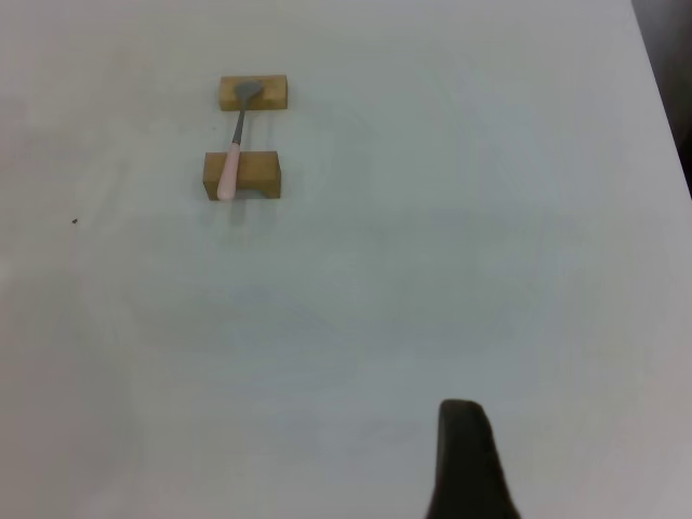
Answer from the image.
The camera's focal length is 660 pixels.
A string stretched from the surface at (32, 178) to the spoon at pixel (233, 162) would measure 179 mm.
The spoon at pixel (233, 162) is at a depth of 545 mm.
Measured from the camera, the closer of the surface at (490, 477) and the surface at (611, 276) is the surface at (490, 477).
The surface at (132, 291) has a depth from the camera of 524 mm.
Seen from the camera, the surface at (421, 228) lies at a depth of 553 mm.
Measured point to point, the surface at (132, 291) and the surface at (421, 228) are 240 mm apart.
